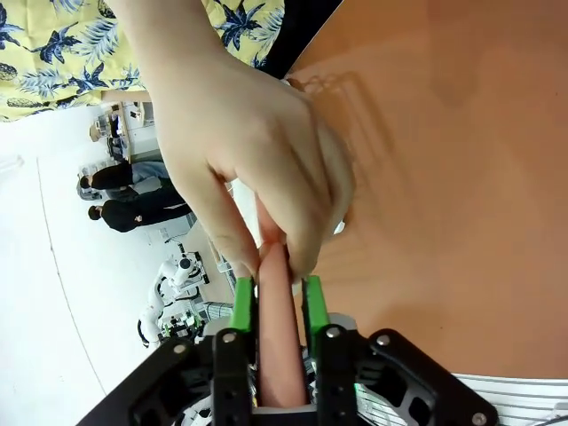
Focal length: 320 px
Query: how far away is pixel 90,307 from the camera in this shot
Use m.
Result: roughly 4.0 m
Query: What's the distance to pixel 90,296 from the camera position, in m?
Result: roughly 4.0 m
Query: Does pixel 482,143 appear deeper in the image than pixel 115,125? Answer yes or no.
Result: no
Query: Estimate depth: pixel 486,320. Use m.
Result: roughly 0.4 m
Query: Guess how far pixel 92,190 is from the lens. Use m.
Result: roughly 4.1 m
